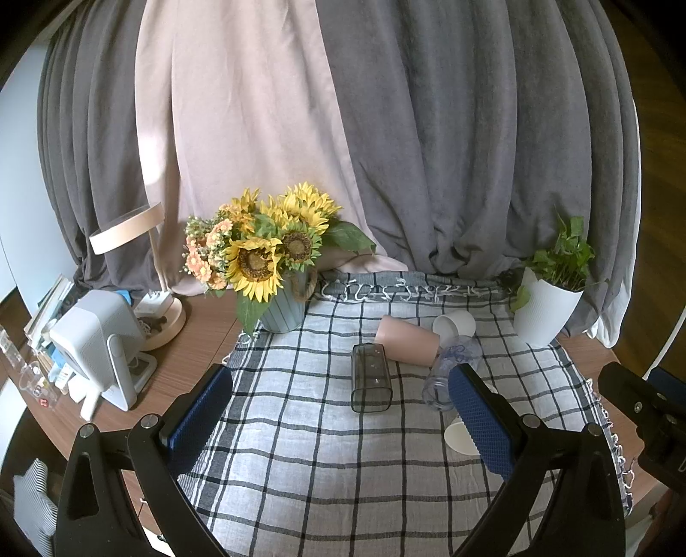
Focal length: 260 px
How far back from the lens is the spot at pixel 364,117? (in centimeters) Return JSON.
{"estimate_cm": 41.4}
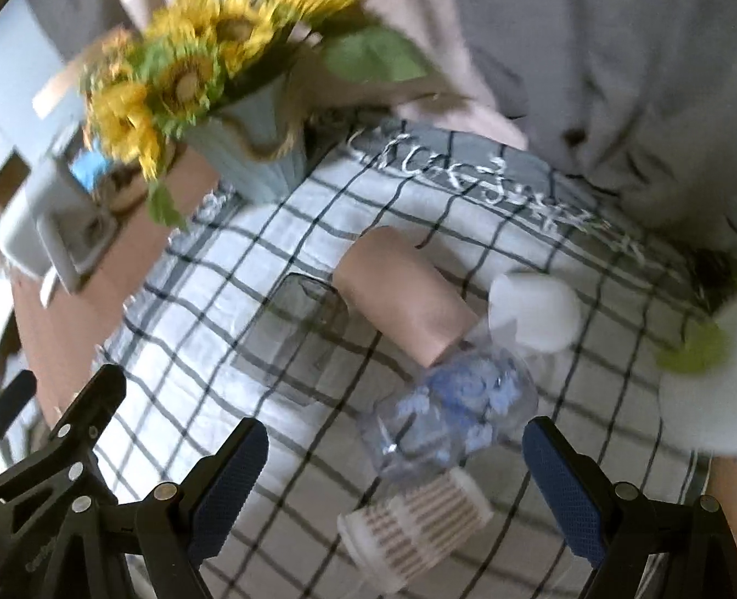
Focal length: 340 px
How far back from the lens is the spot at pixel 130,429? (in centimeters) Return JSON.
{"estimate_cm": 28.9}
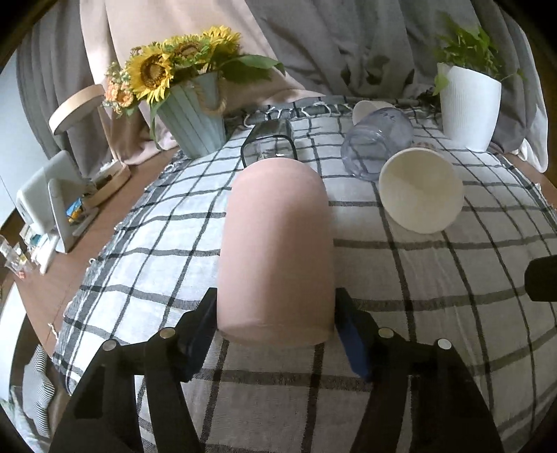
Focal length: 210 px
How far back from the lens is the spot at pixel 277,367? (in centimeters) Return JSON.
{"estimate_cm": 11.0}
